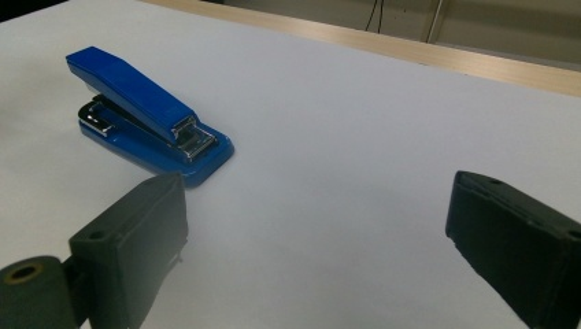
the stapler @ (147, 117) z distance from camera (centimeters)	19
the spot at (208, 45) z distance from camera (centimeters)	35
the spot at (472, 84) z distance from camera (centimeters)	27
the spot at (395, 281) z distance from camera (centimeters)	15
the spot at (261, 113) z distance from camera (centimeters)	26
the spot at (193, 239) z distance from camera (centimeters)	17
